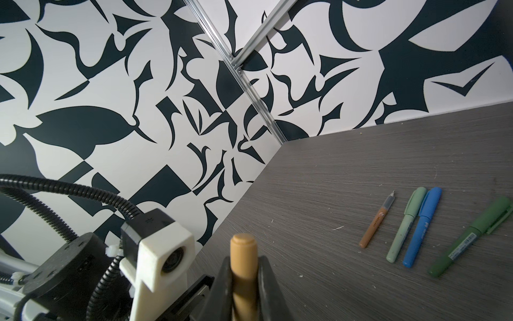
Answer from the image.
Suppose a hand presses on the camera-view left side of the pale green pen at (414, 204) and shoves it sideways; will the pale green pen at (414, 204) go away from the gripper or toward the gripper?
away from the gripper
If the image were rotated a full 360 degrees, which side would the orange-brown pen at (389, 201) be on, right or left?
right
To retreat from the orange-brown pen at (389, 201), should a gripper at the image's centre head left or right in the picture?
left
